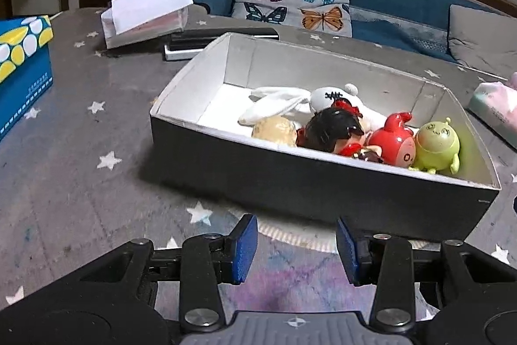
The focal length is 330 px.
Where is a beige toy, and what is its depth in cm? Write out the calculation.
Location: (275, 130)
Edges: (255, 123), (296, 134)
Size in pixels = √((296 - 255)² + (134 - 123)²) = 42 px
Physical size ≈ 3.5 cm
Distance = focal length · physical size / size in pixels = 330 · 3.5 / 42 = 27.5 cm
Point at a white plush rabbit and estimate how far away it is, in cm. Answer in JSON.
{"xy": [278, 104], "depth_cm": 32.6}
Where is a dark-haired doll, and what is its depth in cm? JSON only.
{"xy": [333, 129], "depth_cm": 26.5}
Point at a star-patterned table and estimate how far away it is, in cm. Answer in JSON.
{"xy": [75, 178], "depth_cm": 23.3}
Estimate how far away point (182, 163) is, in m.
0.228
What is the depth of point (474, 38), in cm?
169.5
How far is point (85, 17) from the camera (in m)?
0.512
